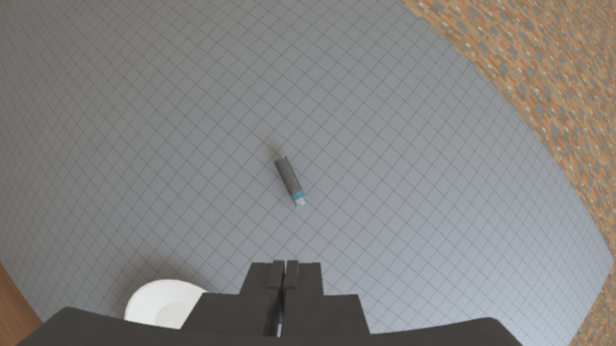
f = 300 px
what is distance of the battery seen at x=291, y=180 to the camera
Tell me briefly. 29.9 cm or so.
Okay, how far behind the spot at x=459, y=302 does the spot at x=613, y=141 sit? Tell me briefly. Just about 101.9 cm.
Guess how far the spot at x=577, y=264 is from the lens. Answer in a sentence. The camera is 32.6 cm from the spot at x=577, y=264.
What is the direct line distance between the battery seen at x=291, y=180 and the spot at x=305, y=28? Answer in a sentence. I'd say 17.7 cm.
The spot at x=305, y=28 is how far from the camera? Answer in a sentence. It's about 32.3 cm away.
